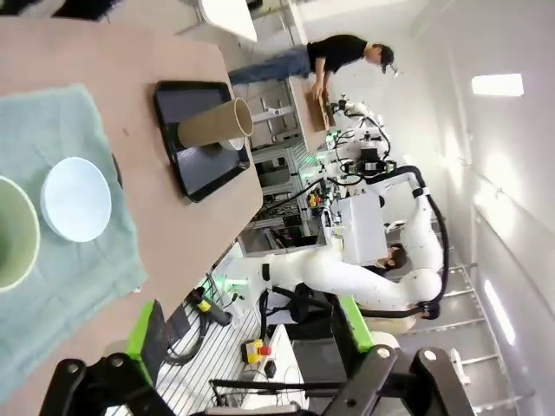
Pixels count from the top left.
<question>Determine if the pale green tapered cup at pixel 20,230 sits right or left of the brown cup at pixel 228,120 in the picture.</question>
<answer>left</answer>
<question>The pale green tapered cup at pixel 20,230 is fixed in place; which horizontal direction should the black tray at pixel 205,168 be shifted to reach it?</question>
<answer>left</answer>
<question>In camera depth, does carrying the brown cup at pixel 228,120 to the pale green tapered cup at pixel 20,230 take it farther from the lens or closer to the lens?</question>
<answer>closer</answer>
